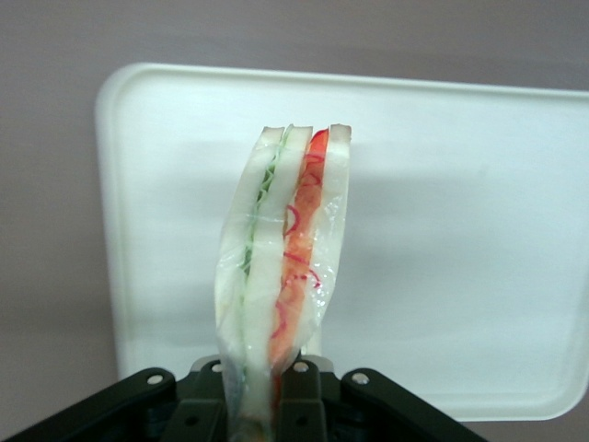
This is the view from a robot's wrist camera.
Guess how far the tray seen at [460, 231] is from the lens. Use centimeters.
27.1 centimeters.

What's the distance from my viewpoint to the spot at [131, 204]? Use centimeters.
24.6 centimeters.

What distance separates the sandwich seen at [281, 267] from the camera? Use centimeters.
12.2 centimeters.

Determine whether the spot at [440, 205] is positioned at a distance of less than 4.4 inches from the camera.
Nope.

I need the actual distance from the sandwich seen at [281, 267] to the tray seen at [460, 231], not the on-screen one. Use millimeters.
198 millimeters.

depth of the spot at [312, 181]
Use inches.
5.3 inches.

